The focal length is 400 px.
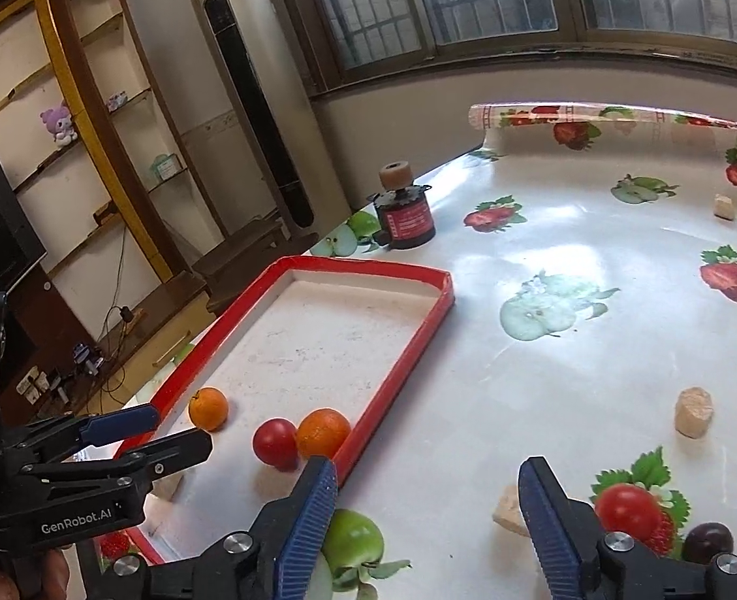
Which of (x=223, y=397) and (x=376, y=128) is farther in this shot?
(x=376, y=128)

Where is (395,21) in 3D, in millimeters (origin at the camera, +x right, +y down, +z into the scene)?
(77, -1404, 1666)

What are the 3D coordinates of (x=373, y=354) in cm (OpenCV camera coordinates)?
(0.4, 4.3, 31.5)

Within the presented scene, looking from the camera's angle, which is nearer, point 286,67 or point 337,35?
point 286,67

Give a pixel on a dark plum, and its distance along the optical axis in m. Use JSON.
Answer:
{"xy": [708, 542], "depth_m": 0.105}

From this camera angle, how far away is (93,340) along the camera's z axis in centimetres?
178.8

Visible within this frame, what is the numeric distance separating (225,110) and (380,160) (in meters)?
0.931

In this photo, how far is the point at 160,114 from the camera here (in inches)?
66.31

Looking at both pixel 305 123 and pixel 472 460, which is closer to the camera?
pixel 472 460

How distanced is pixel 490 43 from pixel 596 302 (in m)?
1.493

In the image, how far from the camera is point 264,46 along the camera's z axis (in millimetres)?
1623

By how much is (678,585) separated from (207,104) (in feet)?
7.839

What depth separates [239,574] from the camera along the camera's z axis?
0.066 m

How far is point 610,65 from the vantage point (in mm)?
947

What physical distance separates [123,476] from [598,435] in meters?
0.250

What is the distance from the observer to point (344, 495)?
0.228 metres

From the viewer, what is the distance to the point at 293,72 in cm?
177.7

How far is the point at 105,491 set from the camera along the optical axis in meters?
0.119
